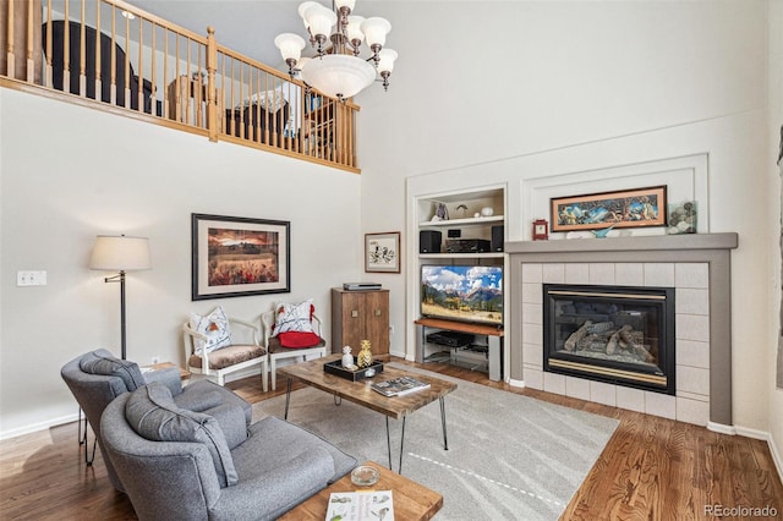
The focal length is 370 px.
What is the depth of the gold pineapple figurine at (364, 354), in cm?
280.5
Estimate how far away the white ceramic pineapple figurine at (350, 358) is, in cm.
280.5
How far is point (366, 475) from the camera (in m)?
1.406
